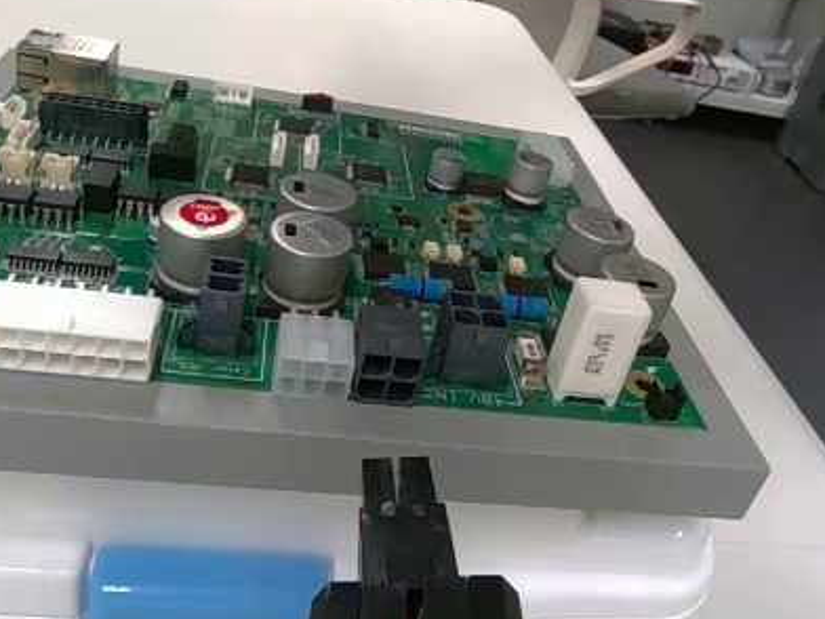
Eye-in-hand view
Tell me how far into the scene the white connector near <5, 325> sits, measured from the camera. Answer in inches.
5.5 in
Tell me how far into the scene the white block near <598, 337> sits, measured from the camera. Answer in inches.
6.5 in
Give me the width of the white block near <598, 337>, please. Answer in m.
0.016 m
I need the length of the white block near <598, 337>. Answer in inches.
1.0 in
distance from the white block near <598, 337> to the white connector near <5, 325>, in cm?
10.9 cm
